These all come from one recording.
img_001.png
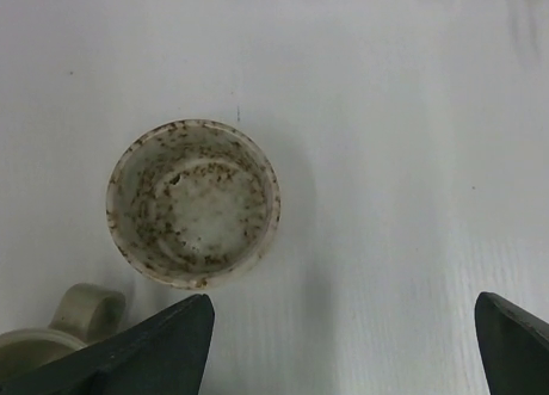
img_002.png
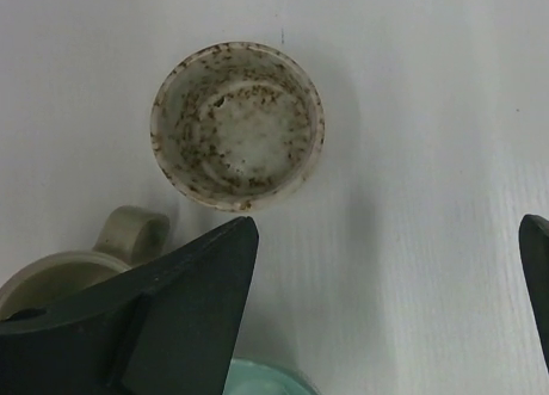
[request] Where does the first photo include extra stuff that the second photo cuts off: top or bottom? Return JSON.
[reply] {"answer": "top"}
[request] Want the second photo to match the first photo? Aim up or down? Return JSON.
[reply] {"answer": "up"}
